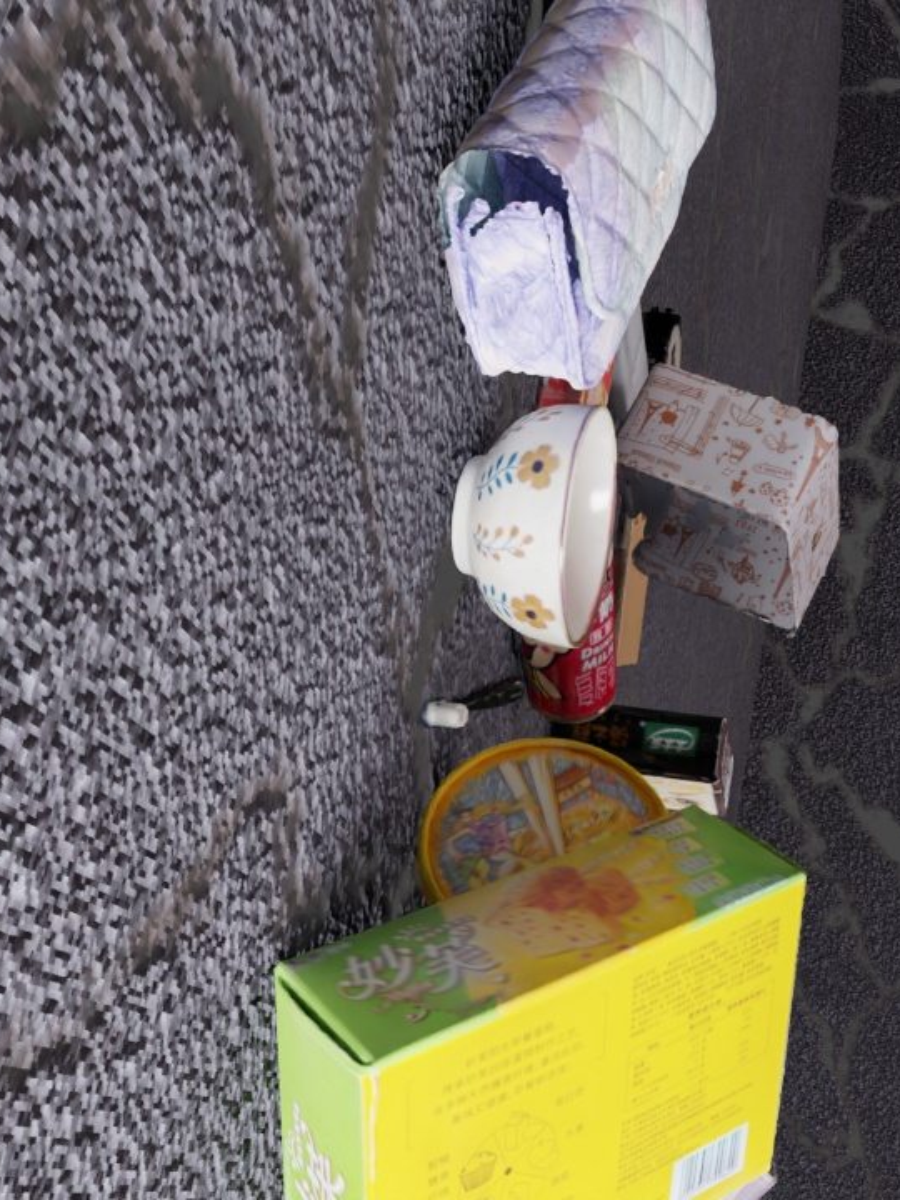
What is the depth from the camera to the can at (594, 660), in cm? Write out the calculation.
Edges: (612, 552), (553, 721)
True size parallel to the image plane ≈ 9.9 cm
Size in pixels = sqrt((612 - 553)^2 + (721 - 552)^2) = 179 px
Focal length ≈ 1530 px
Distance = focal length * true size / size in pixels = 1530 * 9.9 / 179 = 84.6 cm
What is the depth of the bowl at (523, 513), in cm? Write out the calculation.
Edges: (558, 404), (537, 644)
True size parallel to the image plane ≈ 11.3 cm
Size in pixels = sqrt((558 - 537)^2 + (644 - 404)^2) = 241 px
Distance = focal length * true size / size in pixels = 1530 * 11.3 / 241 = 71.7 cm
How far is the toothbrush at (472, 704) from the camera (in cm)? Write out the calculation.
Edges: (421, 722), (525, 688)
True size parallel to the image plane ≈ 5.5 cm
Size in pixels = sqrt((525 - 421)^2 + (722 - 688)^2) = 109 px
Distance = focal length * true size / size in pixels = 1530 * 5.5 / 109 = 77.2 cm
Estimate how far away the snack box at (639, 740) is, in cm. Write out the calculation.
Edges: (549, 733), (731, 755)
True size parallel to the image plane ≈ 12.0 cm
Size in pixels = sqrt((731 - 549)^2 + (755 - 733)^2) = 183 px
Distance = focal length * true size / size in pixels = 1530 * 12.0 / 183 = 100.3 cm
